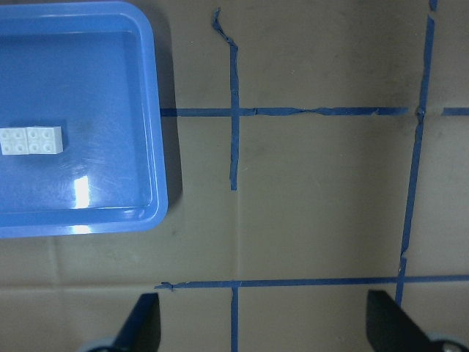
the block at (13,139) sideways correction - Left 27.9 cm
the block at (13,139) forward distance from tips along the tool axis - 25.3 cm
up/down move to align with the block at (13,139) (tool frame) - Up 7.9 cm
